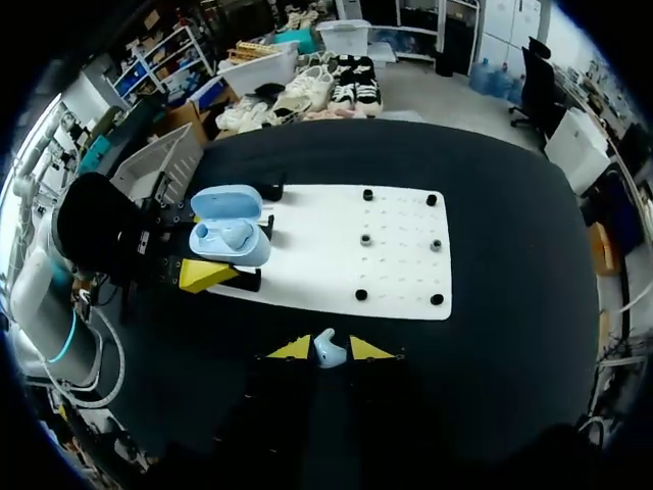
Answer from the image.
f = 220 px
For the board at pixel (389, 259) and the spot at pixel (277, 183), which is farther from the camera?

the spot at pixel (277, 183)

For the spot at pixel (189, 351) and the spot at pixel (322, 119), which is farther from the camera?

the spot at pixel (322, 119)

For the spot at pixel (427, 315) and the spot at pixel (287, 100), which is farther from the camera?

the spot at pixel (287, 100)

